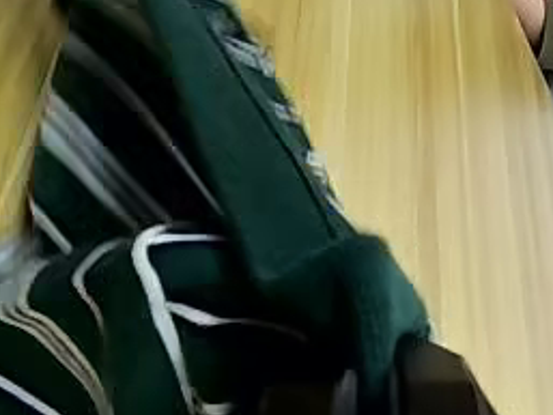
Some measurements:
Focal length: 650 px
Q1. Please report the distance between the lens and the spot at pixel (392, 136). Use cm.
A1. 45.8cm

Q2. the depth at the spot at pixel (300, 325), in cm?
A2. 9.7cm

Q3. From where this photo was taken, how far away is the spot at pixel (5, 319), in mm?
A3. 163mm

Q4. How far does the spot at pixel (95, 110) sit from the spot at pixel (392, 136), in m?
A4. 0.281m

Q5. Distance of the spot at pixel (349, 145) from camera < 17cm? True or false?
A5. False

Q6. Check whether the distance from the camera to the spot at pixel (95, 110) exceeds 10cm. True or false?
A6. True

